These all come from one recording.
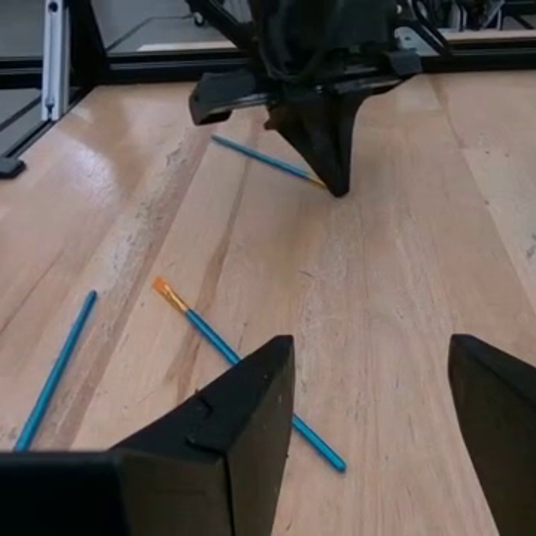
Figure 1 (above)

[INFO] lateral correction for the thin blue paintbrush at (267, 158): Left.
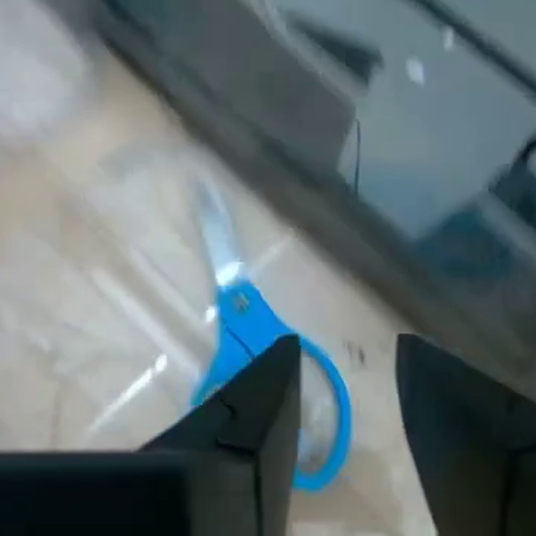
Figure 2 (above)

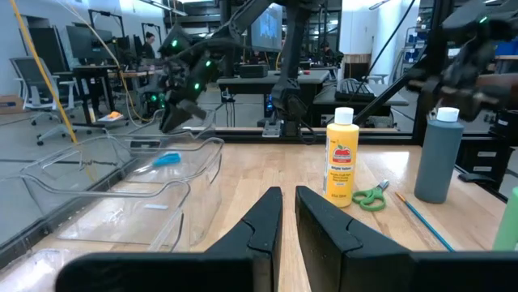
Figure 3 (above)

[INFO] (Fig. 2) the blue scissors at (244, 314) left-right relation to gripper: Left.
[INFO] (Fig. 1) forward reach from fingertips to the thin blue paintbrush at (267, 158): 34 cm.
